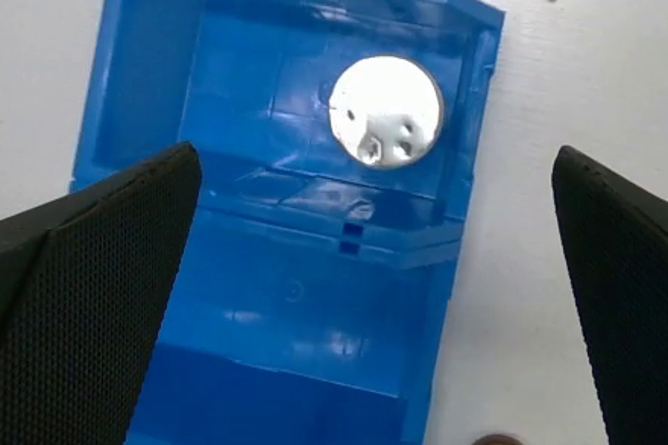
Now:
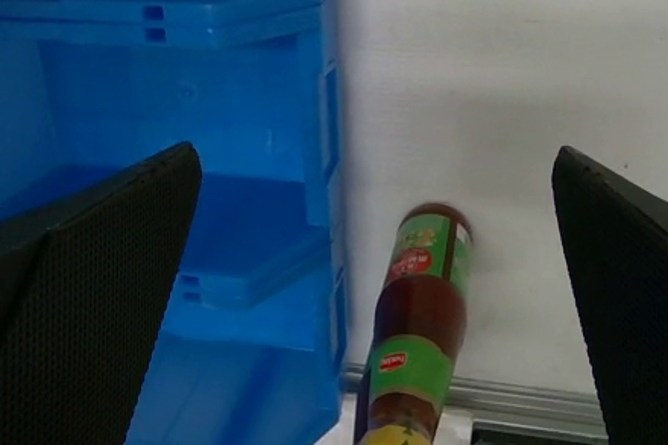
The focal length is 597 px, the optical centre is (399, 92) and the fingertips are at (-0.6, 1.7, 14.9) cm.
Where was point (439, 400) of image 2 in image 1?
out of view
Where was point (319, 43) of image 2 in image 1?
[453, 272]
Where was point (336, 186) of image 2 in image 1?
[432, 406]
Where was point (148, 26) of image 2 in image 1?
[343, 240]
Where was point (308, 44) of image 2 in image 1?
[444, 273]
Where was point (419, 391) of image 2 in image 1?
out of view
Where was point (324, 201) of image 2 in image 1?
[423, 417]
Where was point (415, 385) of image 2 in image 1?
out of view
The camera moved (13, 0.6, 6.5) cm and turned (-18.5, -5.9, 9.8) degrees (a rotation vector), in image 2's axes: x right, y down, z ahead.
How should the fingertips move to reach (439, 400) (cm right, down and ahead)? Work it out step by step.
Match in image 1: out of view, so can't triangulate
Depth by eye ≈ 28.0 cm
Right of the camera ≈ 1.9 cm
Down from the camera ≈ 14.6 cm
From the fingertips = (right, down, depth) − fingertips = (1.9, 14.6, 28.0) − (-0.6, 1.7, 14.9) = (2.5, 12.9, 13.1) cm
Is that point where the fingertips would close? no
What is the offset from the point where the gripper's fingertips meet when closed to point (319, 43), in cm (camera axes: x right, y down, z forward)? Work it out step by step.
Match in image 1: (453, 272)
Lens distortion: small
With the camera's turn undone = (453, 272) rotated by (18.5, 5.9, -9.8) degrees = (526, 59)
Disparity in x = 526 − 319 = 207 px
Pixels from centre = 526 − 399 = 127 px
Depth = (focal length × move right − pixels from centre × move ahead) / disparity = (597 × 13 − 127 × 6.5) / 207 = (7761 − 825.5) / 207 = 6935.5 / 207 = 33.5 cm
Right of the camera = (x − centre x) × depth / focal length = (319 − 399) × 33.5 / 597 = -4.5 cm
Down from the camera = (y − centre y) × depth / focal length = (43 − 92) × 33.5 / 597 = -2.7 cm
From the fingertips = (right, down, depth) − fingertips = (-4.5, -2.7, 33.5) − (-0.6, 1.7, 14.9) = (-3.9, -4.4, 18.6) cm
Is that point where the fingertips would close? no
